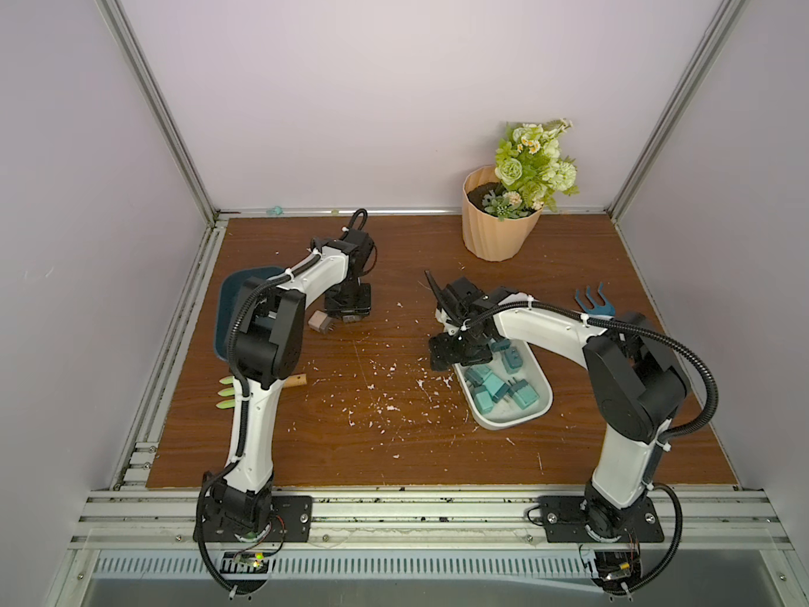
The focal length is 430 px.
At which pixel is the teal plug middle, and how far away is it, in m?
(495, 387), 0.870 m
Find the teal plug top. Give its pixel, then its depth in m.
(483, 401), 0.842 m
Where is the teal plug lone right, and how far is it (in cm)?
(512, 360), 89.1 cm
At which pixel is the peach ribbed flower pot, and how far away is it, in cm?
(487, 236), 103.4 cm
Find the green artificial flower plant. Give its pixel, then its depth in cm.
(531, 165), 94.3 cm
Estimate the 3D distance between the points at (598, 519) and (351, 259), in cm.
57.0
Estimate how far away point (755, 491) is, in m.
0.792
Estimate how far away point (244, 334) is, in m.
0.591
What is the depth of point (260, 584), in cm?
69.6
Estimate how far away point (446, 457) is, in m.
0.818
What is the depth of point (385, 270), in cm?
111.0
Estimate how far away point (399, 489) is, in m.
0.800
